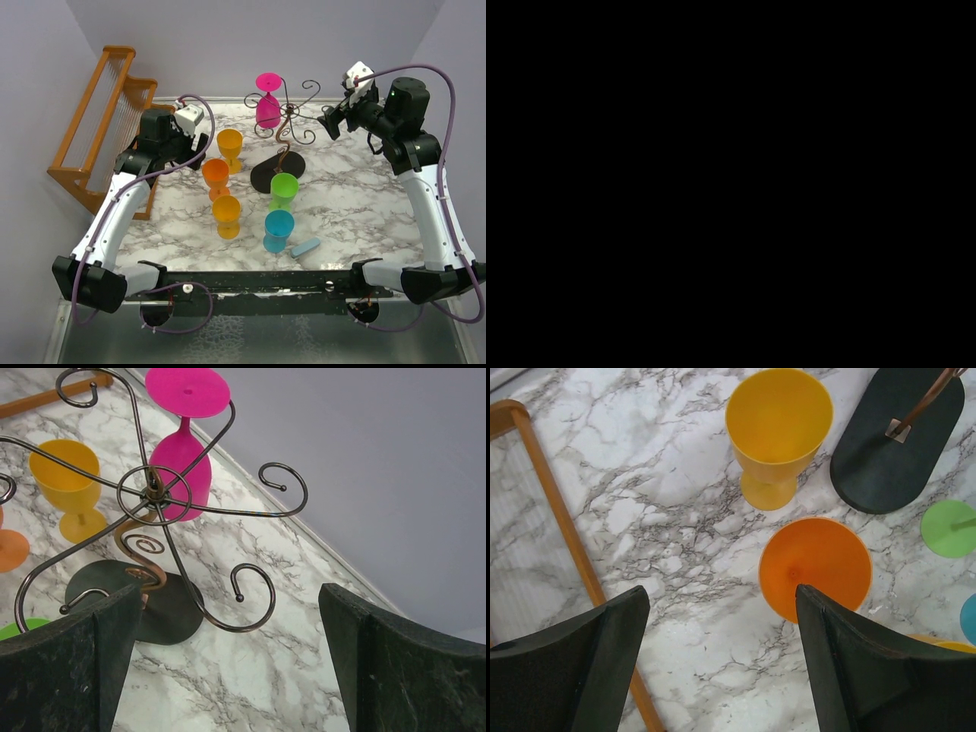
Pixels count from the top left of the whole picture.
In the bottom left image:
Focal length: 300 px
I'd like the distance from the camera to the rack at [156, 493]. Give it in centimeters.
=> 22.3 centimeters
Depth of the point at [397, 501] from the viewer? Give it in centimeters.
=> 52.9 centimeters
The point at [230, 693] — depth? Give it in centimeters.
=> 49.1 centimeters
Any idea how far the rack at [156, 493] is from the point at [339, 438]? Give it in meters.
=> 0.411 meters
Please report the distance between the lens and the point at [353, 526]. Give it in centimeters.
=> 62.3 centimeters
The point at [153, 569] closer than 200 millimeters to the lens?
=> no
